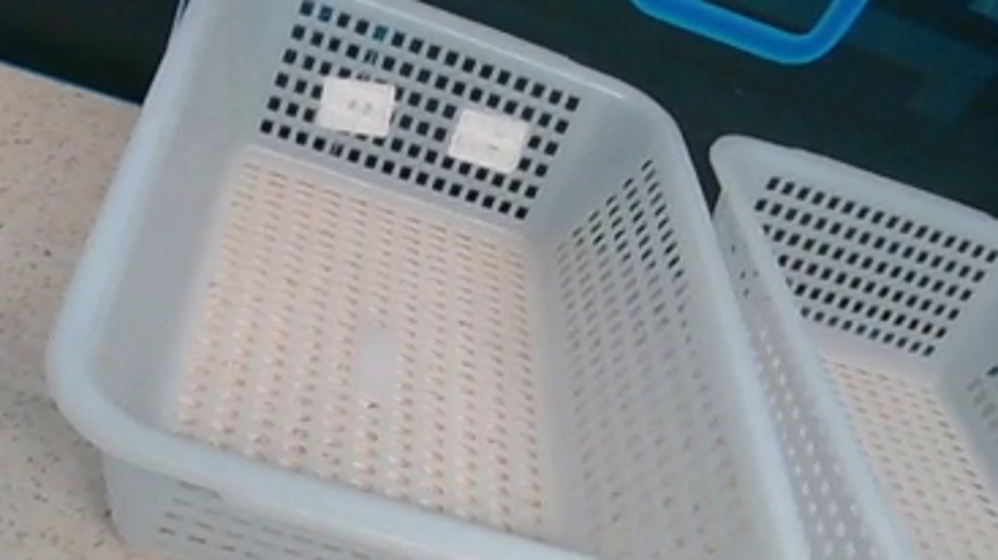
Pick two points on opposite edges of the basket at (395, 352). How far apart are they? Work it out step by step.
Physical span: about 26.1 cm
Opposite edges: (101, 217), (764, 419)
Span in pixels = sqrt((764 - 101)^2 + (419 - 217)^2) = 693 px
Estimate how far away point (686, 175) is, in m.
0.54
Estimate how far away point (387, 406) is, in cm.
48.7
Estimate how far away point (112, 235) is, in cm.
35.8
